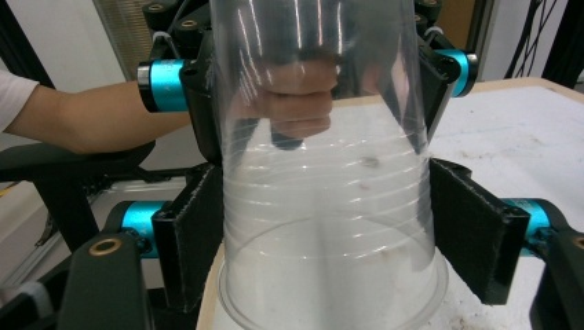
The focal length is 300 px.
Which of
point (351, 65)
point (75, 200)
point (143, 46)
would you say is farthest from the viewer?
point (143, 46)

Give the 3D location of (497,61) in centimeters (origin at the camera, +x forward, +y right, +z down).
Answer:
(182.4, 126.7, -63.7)

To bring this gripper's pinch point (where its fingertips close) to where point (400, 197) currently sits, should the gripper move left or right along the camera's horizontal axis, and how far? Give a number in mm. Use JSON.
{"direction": "right", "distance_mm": 20}

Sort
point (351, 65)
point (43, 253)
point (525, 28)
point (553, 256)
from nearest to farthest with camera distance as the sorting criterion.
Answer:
point (553, 256), point (351, 65), point (525, 28), point (43, 253)

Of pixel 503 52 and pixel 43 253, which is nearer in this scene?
pixel 43 253

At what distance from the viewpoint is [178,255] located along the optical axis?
0.074m

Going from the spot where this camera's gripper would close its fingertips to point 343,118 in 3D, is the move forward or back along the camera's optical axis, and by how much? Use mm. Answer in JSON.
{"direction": "back", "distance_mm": 36}

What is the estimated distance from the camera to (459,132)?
1.339ft

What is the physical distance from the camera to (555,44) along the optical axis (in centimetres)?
116.0

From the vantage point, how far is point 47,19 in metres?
1.782

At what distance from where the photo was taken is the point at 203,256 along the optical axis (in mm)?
86

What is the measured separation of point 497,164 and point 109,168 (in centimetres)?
48.6

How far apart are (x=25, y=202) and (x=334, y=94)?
1859 millimetres

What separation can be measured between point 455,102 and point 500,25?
5.489ft

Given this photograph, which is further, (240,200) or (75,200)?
(75,200)

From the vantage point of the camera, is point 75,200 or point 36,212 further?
point 36,212

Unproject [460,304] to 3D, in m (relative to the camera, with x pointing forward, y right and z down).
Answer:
(0.211, 0.120, 0.099)

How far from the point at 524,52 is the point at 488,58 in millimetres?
875

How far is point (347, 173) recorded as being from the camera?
8.2cm

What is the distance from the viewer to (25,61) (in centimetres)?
94.0

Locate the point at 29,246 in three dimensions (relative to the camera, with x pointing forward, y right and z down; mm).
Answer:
(1296, -1142, 359)

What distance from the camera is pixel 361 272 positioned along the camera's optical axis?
9.2cm

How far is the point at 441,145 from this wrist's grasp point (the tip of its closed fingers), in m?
0.334

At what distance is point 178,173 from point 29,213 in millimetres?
697

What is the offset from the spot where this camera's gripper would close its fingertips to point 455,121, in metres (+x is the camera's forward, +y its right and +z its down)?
(0.325, 0.231, -0.070)

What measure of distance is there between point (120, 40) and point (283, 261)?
89.72 inches

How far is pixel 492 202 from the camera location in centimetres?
7.4
